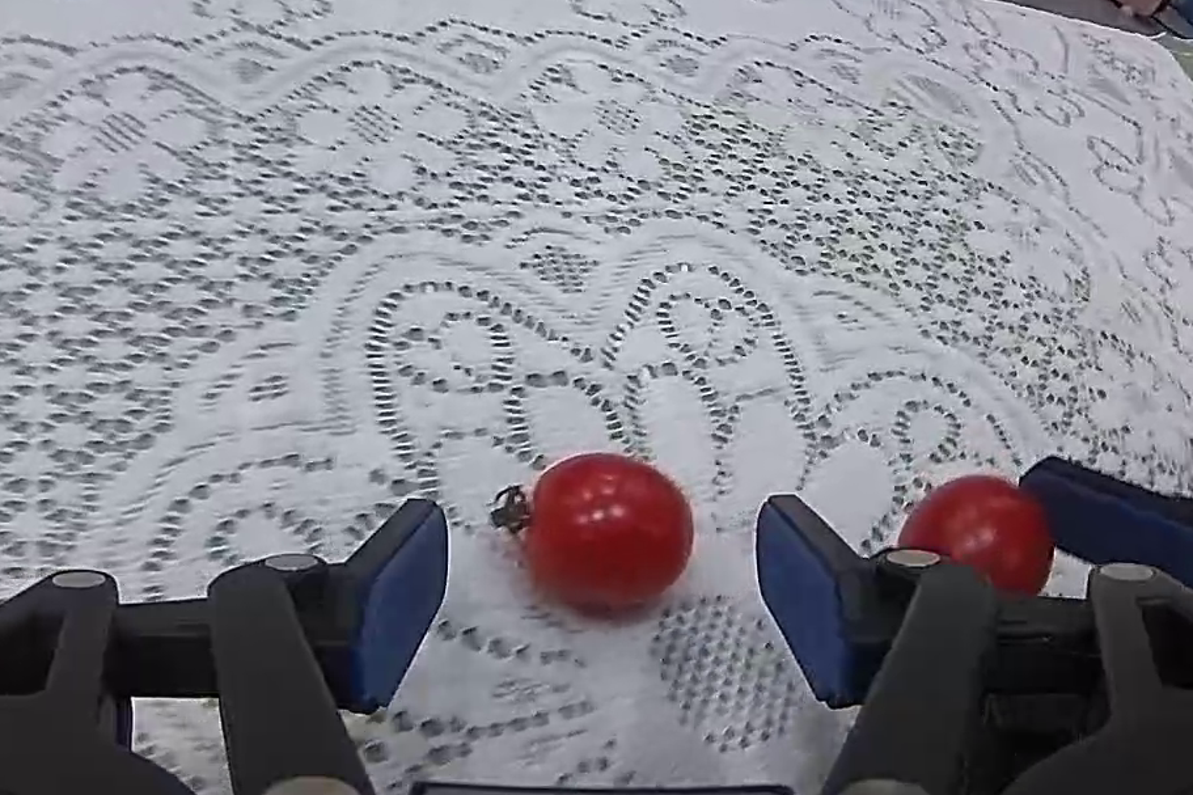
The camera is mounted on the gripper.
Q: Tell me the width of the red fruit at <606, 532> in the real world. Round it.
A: approx. 3 centimetres
